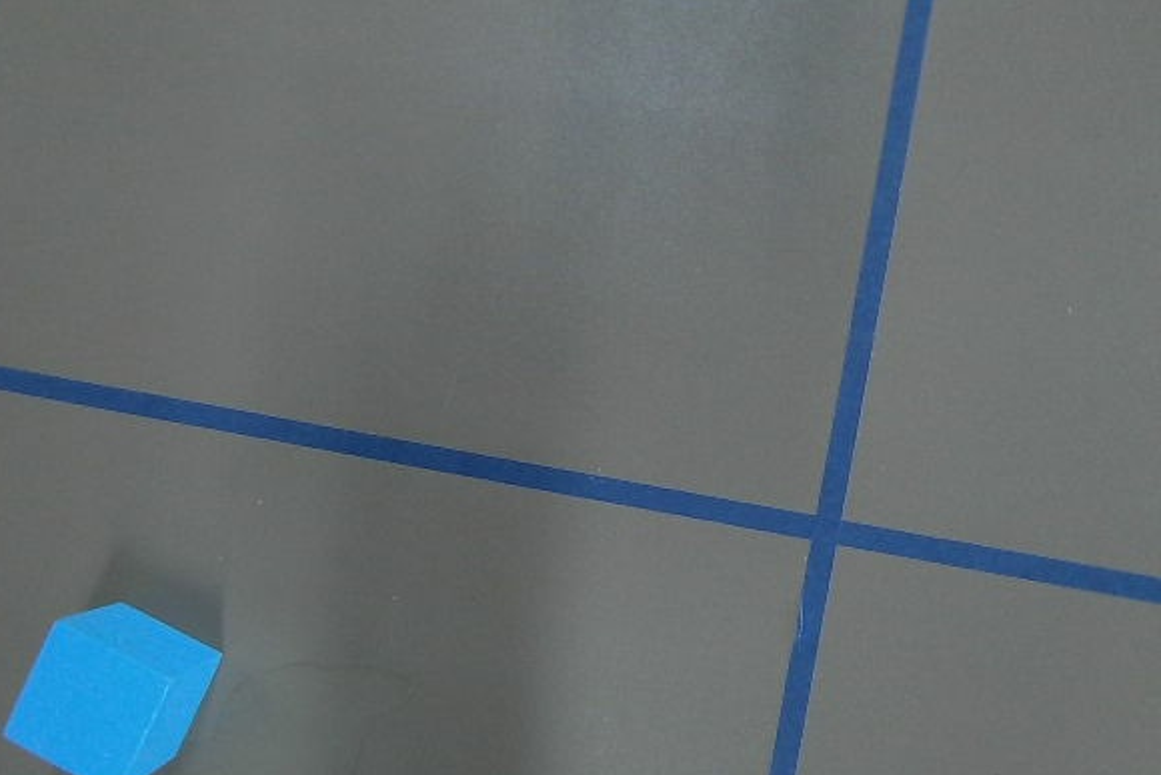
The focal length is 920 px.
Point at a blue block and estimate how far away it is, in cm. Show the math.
Position in the image: (117, 683)
Edges: (72, 773), (150, 617)
Span in the image = √((150 - 72)² + (773 - 617)²) = 174 px
True span ≈ 6.4 cm
Distance from the camera = focal length · true span / span in the image = 920 · 6.4 / 174 = 33.8 cm
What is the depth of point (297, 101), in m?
0.390
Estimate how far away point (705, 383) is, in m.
0.375
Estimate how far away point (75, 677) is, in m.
0.338
